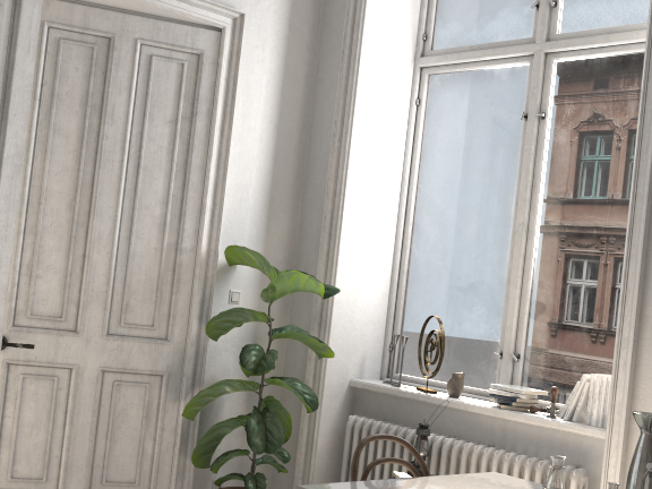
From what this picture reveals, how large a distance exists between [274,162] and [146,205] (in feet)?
2.75

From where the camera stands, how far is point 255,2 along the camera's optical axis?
5.71 meters

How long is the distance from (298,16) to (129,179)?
144 centimetres

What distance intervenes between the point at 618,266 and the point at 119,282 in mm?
2592

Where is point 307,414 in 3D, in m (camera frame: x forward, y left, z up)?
(5.74, 0.11, -0.98)

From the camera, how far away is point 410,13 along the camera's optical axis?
606 cm

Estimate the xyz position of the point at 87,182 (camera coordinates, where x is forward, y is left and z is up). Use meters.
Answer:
(5.32, 1.27, 0.33)

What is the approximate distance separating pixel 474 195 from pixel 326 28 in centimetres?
135

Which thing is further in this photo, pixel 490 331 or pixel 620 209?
pixel 490 331

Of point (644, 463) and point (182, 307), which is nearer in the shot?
point (644, 463)

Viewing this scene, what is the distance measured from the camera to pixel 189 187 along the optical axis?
5.49 m

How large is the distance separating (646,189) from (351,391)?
2.22m

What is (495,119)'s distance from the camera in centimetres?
568

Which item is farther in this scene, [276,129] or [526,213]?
[276,129]

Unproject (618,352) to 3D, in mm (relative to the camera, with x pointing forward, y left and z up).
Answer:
(4408, -1275, -472)

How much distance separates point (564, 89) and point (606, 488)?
213cm

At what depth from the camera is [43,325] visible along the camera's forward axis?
17.2 feet

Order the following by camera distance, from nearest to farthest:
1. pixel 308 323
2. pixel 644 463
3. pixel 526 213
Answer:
pixel 644 463 < pixel 526 213 < pixel 308 323

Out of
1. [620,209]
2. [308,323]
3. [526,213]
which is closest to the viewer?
[620,209]

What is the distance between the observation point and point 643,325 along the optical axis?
4348 mm

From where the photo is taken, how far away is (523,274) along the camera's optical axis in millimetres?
5407

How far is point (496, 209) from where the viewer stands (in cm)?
561

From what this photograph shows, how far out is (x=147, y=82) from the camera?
544 centimetres
